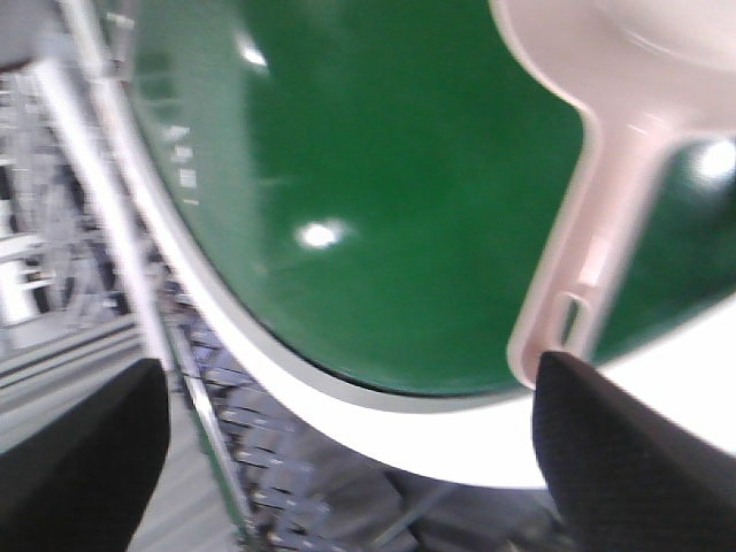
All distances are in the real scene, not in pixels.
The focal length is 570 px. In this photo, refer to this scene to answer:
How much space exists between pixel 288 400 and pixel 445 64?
0.434 metres

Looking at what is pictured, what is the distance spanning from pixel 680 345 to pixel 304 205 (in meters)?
0.424

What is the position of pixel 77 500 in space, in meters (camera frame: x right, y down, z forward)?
(-0.040, 0.036, 0.083)

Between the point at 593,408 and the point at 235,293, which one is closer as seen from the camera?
the point at 593,408

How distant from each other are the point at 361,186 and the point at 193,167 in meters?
0.513

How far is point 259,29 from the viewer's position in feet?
1.973

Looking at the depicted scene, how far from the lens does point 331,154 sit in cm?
55.1

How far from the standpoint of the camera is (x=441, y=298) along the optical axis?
47.4 cm

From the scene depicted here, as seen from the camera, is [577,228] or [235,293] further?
[235,293]

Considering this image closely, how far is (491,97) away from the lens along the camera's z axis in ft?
1.189

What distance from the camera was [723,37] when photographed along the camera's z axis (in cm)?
24.4

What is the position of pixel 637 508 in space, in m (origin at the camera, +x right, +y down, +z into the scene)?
(0.042, 0.038, 0.084)

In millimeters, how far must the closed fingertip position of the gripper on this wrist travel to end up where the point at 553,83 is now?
183

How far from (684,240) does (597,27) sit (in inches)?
4.45

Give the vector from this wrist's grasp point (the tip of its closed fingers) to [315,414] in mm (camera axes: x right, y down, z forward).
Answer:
(-40, 149, 504)

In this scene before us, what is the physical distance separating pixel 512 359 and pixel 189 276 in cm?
82.4

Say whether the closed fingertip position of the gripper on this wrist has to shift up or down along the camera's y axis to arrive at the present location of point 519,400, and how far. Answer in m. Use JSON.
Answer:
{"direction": "down", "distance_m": 0.068}

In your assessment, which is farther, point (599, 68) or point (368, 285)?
point (368, 285)

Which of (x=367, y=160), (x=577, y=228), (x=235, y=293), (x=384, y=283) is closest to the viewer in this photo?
(x=577, y=228)

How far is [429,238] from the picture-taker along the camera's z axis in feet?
1.513

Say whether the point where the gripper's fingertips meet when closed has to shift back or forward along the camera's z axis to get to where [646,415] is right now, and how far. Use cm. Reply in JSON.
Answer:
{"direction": "back", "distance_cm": 2.8}

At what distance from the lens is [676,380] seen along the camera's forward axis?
0.927ft

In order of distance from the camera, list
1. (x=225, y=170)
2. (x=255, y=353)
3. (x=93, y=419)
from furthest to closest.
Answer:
(x=225, y=170) > (x=255, y=353) > (x=93, y=419)

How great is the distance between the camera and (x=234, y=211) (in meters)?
0.841

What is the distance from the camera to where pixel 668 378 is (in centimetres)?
28.7

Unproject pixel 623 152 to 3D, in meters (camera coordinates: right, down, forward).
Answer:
(0.111, -0.040, 0.234)

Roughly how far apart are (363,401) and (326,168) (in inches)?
9.52
